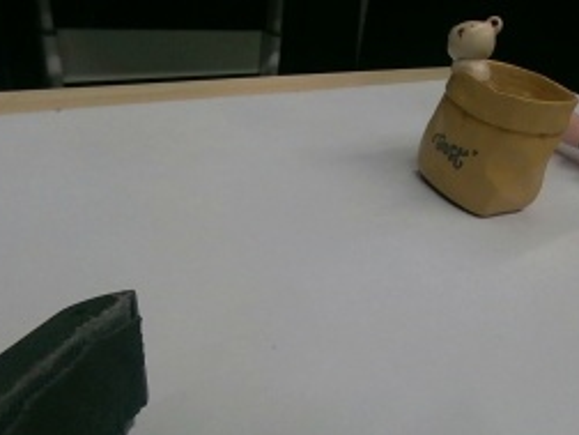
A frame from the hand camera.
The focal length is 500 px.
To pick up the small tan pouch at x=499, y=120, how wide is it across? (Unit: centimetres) Approximately 7.6 cm.
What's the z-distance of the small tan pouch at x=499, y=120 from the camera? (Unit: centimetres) It's roughly 28.5 cm from the lens.
